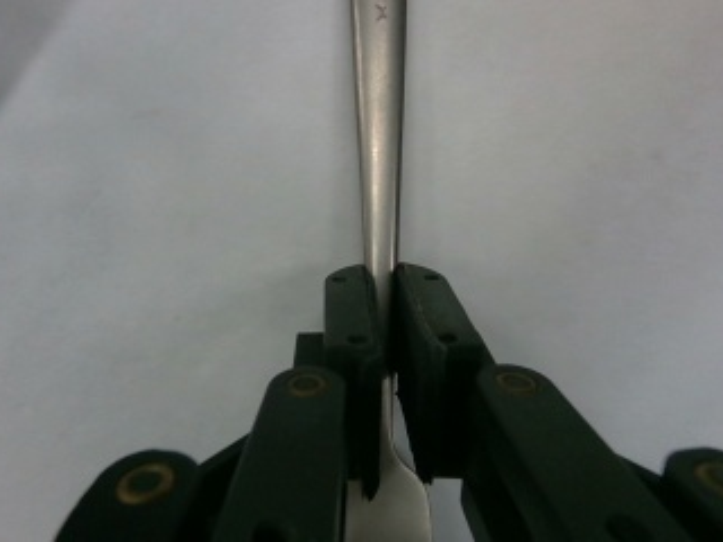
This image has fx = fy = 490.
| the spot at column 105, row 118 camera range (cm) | 11 |
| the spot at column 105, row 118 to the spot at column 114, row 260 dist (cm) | 3 |
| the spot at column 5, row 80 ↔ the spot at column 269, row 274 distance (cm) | 7 |
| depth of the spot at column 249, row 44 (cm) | 11 |
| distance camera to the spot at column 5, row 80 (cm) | 10 |
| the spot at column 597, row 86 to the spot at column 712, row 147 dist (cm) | 3 |
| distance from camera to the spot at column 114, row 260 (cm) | 11 |
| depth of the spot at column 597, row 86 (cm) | 11 |
